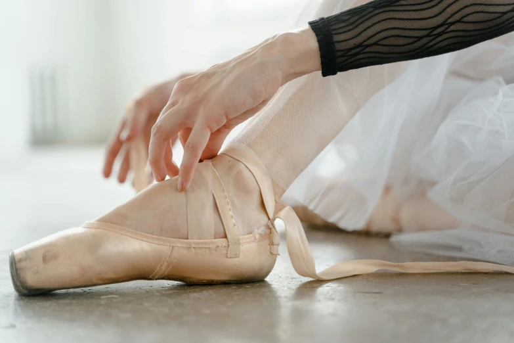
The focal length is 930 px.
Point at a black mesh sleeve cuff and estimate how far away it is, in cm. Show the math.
Pixel: (325, 46)
Endpoints: (319, 18), (331, 74)
Size in pixels = √((331 − 319)² + (74 − 18)²) = 57 px
Actual size ≈ 5.3 cm
Depth = focal length × actual size / size in pixels = 930 × 5.3 / 57 = 86.5 cm
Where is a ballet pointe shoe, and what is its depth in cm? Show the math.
Pixel: (151, 250)
Endpoints: (12, 268), (272, 225)
Size in pixels = √((272 − 12)² + (268 − 225)²) = 264 px
Actual size ≈ 23.7 cm
Depth = focal length × actual size / size in pixels = 930 × 23.7 / 264 = 83.5 cm
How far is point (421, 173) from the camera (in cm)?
111.8
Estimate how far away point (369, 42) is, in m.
0.86
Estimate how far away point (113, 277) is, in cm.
82.5
